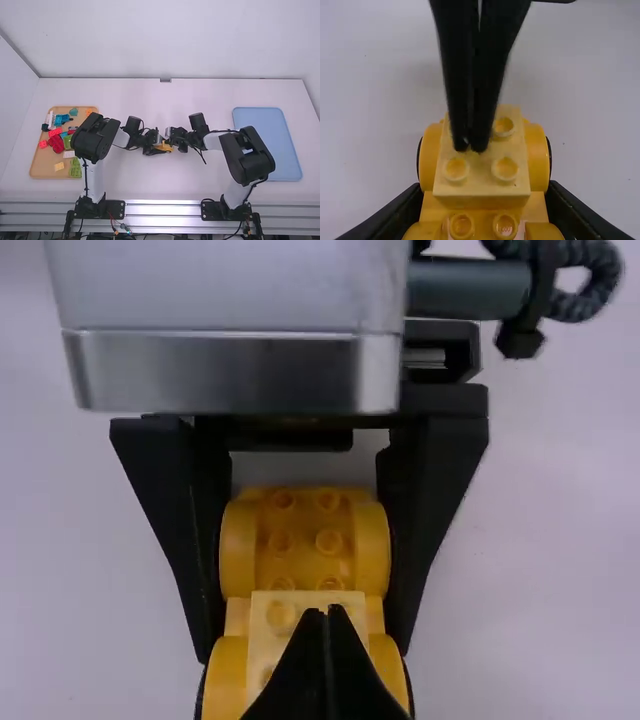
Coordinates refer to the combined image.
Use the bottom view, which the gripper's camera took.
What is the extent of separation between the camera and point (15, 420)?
0.18 meters

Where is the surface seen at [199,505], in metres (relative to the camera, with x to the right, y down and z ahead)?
(-0.033, 0.006, 0.107)

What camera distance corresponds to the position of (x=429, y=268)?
0.08 metres

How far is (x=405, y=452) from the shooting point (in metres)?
0.12

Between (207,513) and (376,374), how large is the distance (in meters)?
0.07

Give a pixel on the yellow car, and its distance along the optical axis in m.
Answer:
(303, 555), 0.125 m

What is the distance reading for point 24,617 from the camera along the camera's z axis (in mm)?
140

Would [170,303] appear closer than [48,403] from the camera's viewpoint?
Yes

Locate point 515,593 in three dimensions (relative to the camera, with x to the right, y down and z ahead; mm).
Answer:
(76, 42, 152)

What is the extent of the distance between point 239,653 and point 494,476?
13.4 cm

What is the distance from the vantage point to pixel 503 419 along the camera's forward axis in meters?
0.20

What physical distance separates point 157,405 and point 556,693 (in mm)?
155

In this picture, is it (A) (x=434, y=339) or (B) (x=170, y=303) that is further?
(A) (x=434, y=339)

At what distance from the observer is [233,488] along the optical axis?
0.17 m

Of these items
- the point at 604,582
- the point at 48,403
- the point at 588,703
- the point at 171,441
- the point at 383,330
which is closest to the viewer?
the point at 383,330

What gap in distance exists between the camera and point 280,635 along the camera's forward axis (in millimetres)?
102

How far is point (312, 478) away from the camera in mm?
174

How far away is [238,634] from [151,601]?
51mm
